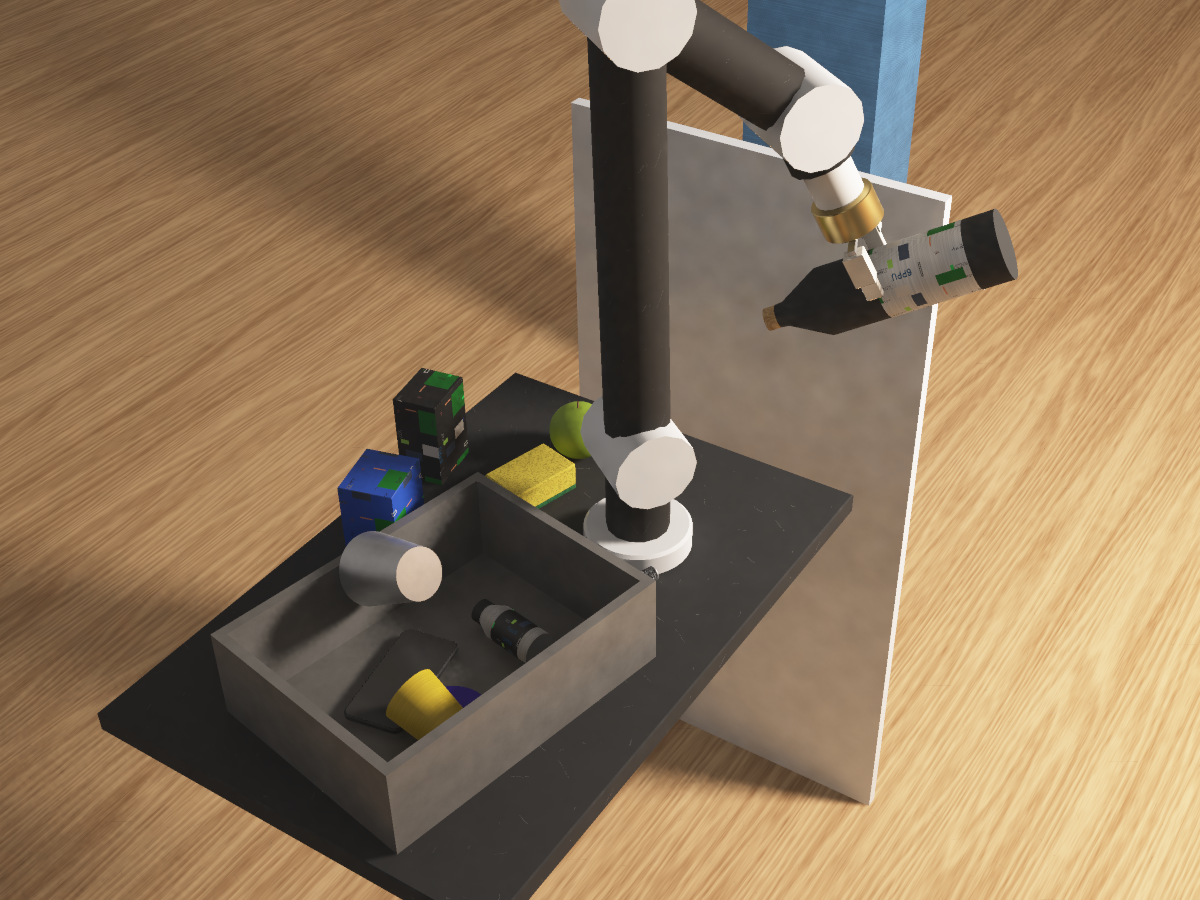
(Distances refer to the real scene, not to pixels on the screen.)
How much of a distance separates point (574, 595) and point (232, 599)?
1.429 metres

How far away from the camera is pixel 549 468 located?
6.948 feet

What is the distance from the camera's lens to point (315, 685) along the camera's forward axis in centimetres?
185.4

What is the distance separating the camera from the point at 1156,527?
3.300 m

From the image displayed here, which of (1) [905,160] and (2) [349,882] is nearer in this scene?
(2) [349,882]

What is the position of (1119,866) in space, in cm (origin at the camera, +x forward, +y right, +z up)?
(261.0, 85.1, -68.2)

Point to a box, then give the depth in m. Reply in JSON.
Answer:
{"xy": [432, 423], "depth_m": 2.097}

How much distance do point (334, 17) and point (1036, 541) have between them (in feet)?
11.247

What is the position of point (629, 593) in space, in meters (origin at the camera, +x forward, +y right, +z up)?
(1.798, 0.033, -0.162)

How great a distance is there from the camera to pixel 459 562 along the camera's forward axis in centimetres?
201.1

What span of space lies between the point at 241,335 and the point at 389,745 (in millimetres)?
2352

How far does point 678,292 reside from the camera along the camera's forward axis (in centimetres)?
236.0

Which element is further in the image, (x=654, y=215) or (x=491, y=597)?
(x=491, y=597)

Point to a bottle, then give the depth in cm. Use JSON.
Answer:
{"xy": [903, 277], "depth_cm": 190.6}

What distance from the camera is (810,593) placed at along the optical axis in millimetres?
2533

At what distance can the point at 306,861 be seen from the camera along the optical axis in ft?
8.680

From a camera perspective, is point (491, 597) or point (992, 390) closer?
point (491, 597)

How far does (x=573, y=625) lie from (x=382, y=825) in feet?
1.250

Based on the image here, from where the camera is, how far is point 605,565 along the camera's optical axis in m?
1.851
